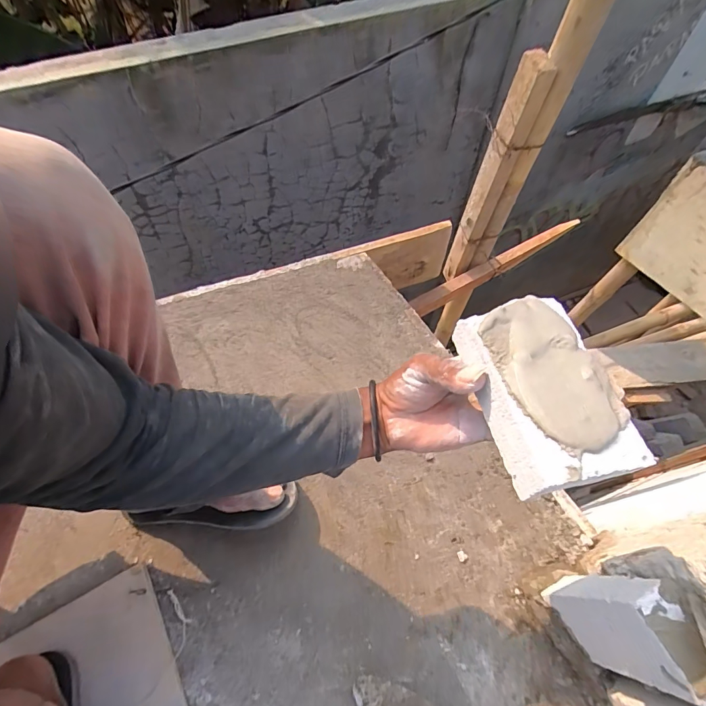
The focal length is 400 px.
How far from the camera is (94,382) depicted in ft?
0.806

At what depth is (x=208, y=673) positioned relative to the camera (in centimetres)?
48.0

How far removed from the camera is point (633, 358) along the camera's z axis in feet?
5.430

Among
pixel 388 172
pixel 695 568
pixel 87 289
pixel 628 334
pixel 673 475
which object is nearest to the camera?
pixel 87 289

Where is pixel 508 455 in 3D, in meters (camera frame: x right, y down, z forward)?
(0.101, 0.066, 0.258)

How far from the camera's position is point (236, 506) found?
51.8cm

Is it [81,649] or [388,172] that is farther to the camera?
[388,172]

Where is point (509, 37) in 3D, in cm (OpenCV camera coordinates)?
(74.9, -150.9, 190.0)

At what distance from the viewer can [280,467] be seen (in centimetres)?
33.1

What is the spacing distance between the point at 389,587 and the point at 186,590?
267 millimetres

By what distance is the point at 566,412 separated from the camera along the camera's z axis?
0.788ft

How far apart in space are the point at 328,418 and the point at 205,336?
0.459 m

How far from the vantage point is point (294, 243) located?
2.403 meters

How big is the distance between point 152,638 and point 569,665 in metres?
0.504

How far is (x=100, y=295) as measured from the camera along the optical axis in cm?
25.5

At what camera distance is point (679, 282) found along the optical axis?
3.599 ft

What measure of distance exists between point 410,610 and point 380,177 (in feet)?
7.239

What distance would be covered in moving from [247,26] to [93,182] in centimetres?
157.0

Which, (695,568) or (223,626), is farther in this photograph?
(223,626)

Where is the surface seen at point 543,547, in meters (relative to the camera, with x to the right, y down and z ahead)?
(0.255, 0.261, 0.533)

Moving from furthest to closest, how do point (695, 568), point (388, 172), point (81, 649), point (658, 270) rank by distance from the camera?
1. point (388, 172)
2. point (658, 270)
3. point (81, 649)
4. point (695, 568)

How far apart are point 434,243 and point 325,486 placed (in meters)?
0.556

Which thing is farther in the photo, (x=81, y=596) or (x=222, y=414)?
(x=81, y=596)
